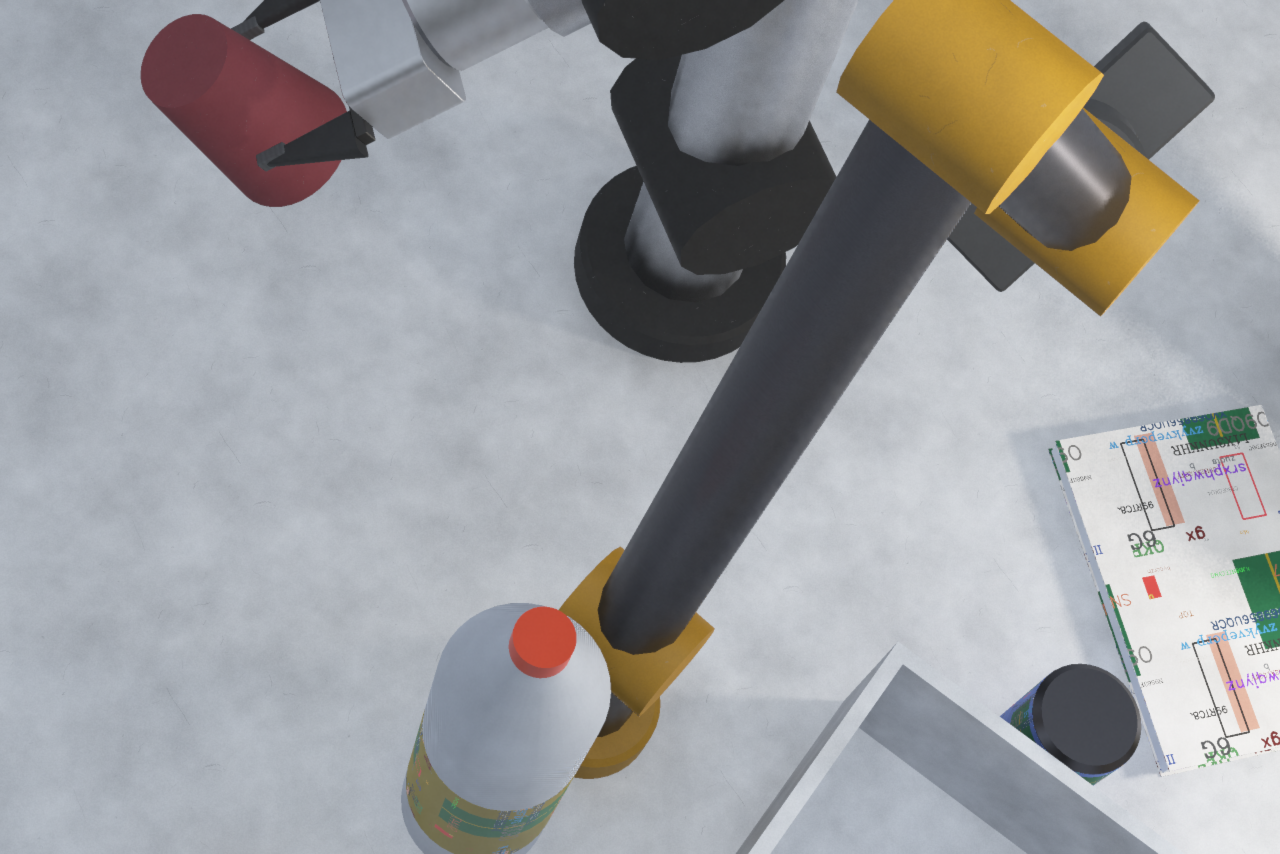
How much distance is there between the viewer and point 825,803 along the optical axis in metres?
1.297

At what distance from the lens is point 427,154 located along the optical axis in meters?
1.436

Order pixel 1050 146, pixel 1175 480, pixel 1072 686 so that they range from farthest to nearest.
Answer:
pixel 1175 480 → pixel 1072 686 → pixel 1050 146

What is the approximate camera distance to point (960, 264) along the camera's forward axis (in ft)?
4.839

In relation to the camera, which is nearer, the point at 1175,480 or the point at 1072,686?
the point at 1072,686

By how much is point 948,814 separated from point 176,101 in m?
0.649

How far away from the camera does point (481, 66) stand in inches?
57.95

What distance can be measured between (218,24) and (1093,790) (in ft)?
2.099

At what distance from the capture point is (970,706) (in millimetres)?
1213

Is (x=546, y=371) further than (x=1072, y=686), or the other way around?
(x=546, y=371)

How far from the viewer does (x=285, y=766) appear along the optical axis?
4.104 feet

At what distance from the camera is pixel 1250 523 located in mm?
1415

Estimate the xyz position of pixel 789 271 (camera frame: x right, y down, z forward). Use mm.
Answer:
(60, -62, 847)

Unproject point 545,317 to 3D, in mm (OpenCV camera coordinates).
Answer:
(-63, -72, 1401)

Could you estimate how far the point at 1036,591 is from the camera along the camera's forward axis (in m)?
1.383

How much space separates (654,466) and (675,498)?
0.377 m

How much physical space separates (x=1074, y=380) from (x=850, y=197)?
704mm
